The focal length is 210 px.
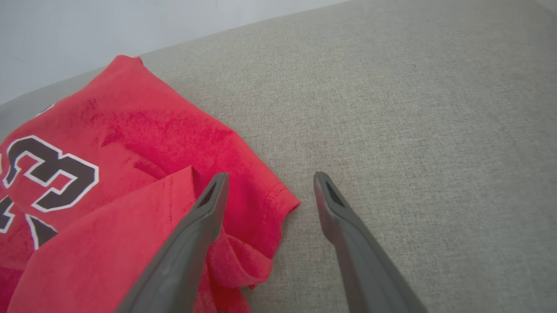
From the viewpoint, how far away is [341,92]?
0.17 meters

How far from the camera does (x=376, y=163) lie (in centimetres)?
13.1

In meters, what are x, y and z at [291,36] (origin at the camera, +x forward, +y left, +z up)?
(0.229, -0.014, 0.149)

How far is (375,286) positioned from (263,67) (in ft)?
0.67

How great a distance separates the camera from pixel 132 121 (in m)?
0.16

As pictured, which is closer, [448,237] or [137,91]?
[448,237]

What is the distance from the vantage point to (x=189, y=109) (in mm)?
164

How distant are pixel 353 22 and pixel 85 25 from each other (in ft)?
1.83

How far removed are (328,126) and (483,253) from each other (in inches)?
4.35

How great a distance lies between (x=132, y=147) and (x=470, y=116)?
9.44 inches

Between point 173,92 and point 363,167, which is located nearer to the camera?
point 363,167

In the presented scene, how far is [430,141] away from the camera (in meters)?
0.13

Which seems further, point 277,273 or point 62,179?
point 62,179

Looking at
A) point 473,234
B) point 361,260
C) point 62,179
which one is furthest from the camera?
point 62,179

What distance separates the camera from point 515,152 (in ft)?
0.38

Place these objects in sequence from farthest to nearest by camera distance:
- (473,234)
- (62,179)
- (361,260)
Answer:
(62,179), (473,234), (361,260)

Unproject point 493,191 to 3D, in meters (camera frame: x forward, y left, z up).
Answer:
(0.111, -0.116, -0.010)

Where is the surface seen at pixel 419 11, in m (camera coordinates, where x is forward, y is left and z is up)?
(0.217, -0.149, 0.172)

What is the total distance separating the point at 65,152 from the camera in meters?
0.16

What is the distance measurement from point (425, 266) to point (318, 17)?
10.72 inches

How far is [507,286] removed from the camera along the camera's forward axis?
3.64 inches

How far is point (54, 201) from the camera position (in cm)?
14.6

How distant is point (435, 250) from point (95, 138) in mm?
240
